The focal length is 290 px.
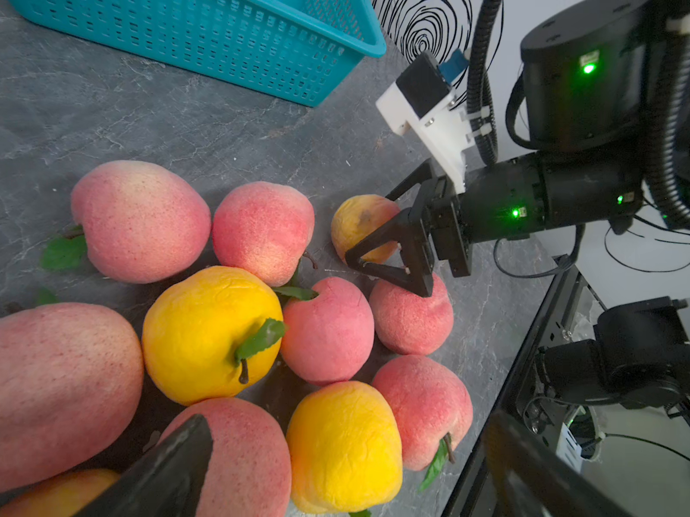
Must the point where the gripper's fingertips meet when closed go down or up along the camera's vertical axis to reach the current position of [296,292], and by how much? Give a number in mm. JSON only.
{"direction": "up", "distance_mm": 28}

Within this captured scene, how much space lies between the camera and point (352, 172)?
0.376 meters

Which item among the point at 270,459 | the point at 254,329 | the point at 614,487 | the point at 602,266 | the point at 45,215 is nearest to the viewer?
the point at 270,459

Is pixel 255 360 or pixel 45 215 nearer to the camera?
pixel 255 360

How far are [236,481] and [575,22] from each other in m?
0.272

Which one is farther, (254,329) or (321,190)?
(321,190)

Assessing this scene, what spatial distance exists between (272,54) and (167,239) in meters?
0.226

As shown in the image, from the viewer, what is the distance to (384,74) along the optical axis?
21.04 inches

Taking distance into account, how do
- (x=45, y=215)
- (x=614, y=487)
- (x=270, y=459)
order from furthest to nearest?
(x=614, y=487), (x=45, y=215), (x=270, y=459)

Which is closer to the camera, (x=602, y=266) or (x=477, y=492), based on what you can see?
(x=477, y=492)

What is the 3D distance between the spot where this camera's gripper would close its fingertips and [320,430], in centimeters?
8.2

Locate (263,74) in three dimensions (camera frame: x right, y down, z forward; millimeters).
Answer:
(-90, -191, 323)

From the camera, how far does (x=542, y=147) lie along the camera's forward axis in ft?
0.615

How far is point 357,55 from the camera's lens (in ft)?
1.031

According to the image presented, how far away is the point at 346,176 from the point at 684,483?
2.268ft

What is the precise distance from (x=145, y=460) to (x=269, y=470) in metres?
0.087

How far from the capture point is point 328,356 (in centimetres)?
19.2

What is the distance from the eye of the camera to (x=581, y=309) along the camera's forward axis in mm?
515

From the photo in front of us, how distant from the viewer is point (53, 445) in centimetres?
11.7

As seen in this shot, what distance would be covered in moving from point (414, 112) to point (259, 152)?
0.580 feet

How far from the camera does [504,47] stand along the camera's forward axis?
1.792 ft

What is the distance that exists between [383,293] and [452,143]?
0.418 feet

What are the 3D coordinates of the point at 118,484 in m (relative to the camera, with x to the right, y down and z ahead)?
(-0.050, 0.047, 0.064)

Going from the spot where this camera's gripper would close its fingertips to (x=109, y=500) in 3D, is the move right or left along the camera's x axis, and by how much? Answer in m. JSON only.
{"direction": "left", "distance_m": 0.050}

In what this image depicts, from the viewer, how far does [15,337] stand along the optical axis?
117mm

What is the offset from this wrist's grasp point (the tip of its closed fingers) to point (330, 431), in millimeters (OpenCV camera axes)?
(-9, 40, 68)

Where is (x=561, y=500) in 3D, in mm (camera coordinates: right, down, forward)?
(47, 49, 62)
